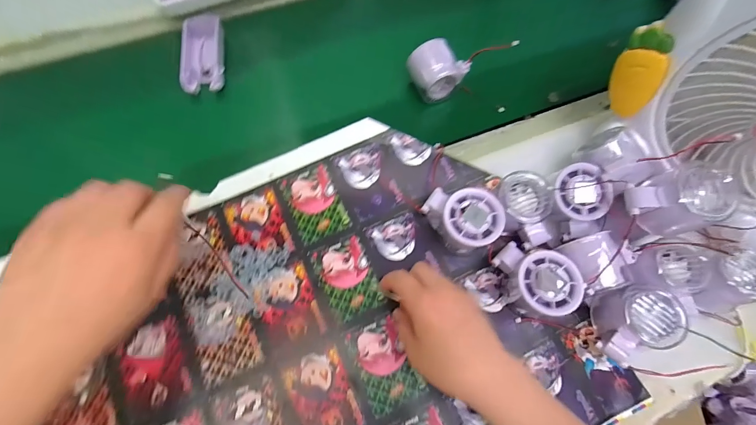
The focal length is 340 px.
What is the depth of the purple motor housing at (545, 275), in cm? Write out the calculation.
Edge pixels: (493, 264), (576, 265)
True size ~ 8.2 cm
Size in pixels = sqrt((576 - 493)**2 + (265 - 264)**2) = 83 px
Depth = focal length * true size / size in pixels = 340 * 8.2 / 83 = 33.6 cm
